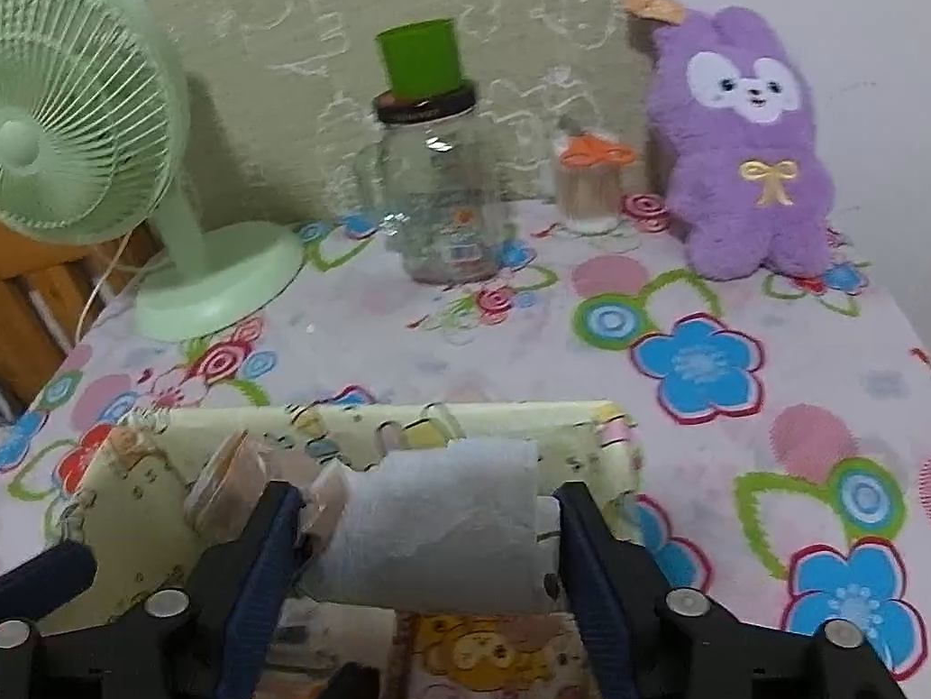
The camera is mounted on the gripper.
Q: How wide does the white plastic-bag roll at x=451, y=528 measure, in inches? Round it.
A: 2 inches
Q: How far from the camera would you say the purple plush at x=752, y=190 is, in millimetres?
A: 318 millimetres
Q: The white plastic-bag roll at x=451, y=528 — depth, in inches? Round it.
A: 4 inches
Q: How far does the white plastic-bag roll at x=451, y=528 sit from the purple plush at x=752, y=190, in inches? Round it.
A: 13 inches
